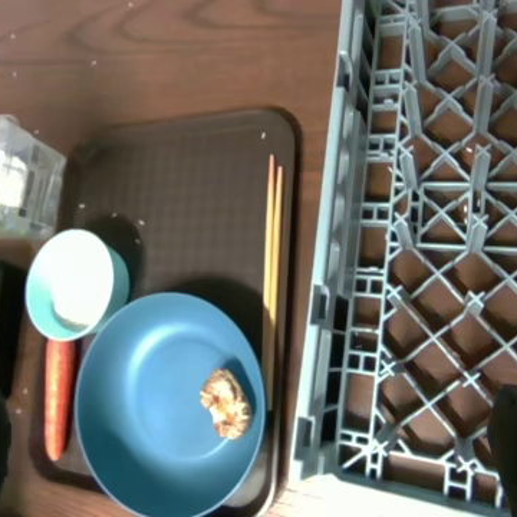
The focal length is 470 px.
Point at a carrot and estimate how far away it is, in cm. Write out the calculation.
Pixel: (61, 349)
Edge pixels: (56, 460), (61, 342)
Apparent size = √((61 - 56)² + (460 - 342)²) = 118 px
Actual size ≈ 12.7 cm
Distance from the camera = focal length · actual size / apparent size = 470 · 12.7 / 118 = 50.6 cm
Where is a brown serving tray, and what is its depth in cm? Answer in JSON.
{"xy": [165, 178], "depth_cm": 53.3}
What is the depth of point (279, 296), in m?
0.45
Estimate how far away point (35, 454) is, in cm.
52.7
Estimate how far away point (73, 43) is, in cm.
64.4
